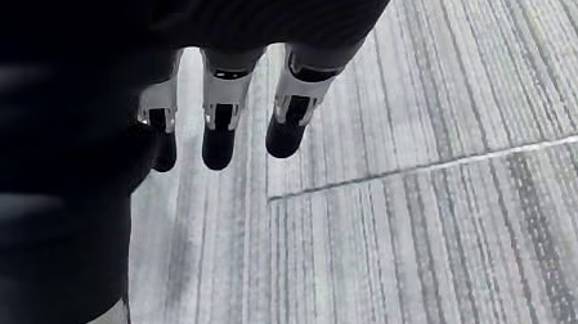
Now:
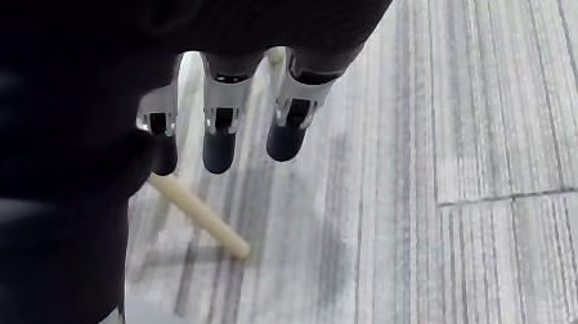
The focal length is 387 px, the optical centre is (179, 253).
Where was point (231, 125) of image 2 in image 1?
on the gripper
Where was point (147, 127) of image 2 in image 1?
on the gripper
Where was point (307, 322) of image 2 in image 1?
[154, 323]
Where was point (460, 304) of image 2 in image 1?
[283, 292]
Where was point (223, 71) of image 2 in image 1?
on the gripper
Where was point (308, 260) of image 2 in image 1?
[159, 261]
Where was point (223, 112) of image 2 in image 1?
on the gripper
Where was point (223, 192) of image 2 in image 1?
hidden
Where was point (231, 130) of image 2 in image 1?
on the gripper
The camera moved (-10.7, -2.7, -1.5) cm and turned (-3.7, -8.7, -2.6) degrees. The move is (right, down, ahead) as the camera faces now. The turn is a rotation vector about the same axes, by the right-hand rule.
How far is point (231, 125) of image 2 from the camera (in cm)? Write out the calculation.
Same point in image 1: it moves with the camera, so can't triangulate
Depth ≈ 15.0 cm
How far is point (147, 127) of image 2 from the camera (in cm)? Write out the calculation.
Same point in image 1: it moves with the camera, so can't triangulate
Depth ≈ 14.0 cm
